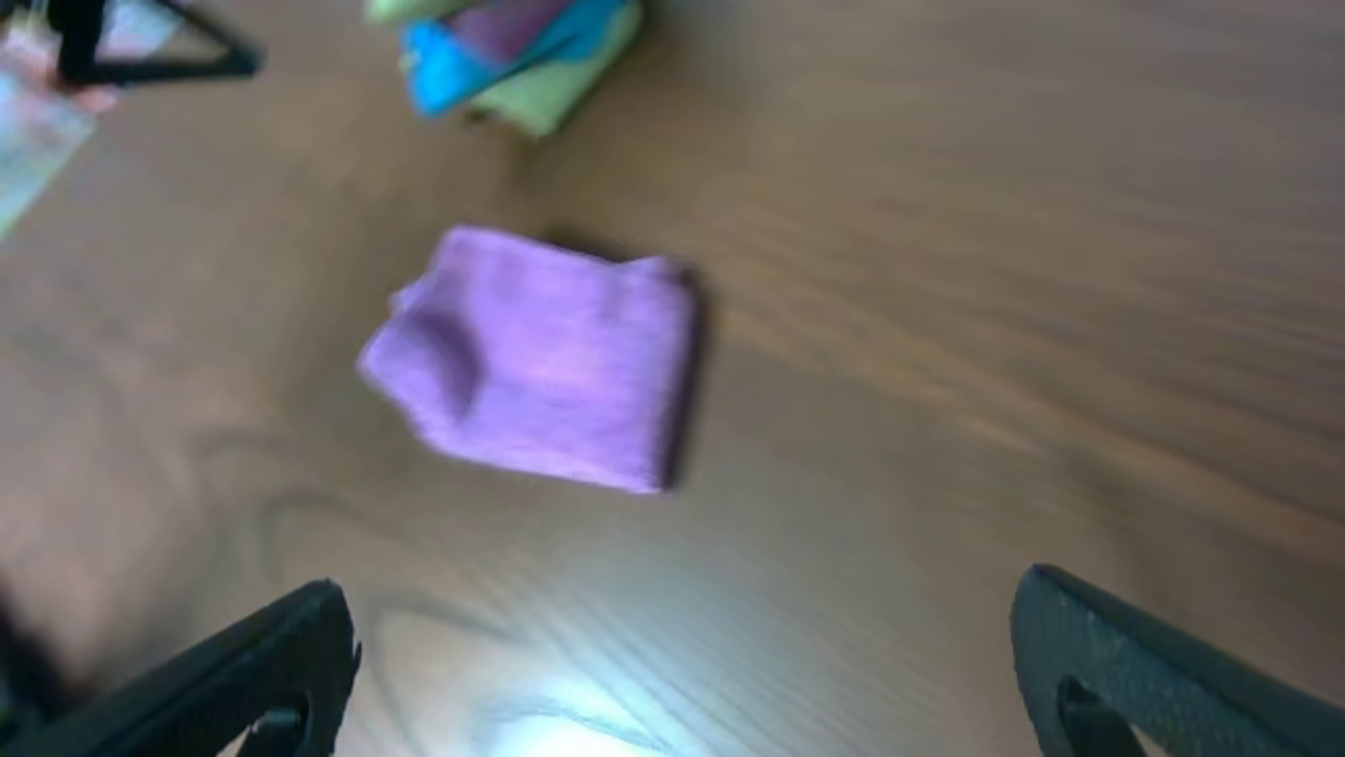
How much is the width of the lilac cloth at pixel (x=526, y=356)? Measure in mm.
approx. 155 millimeters

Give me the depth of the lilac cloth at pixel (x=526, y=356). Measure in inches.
approx. 13.2 inches

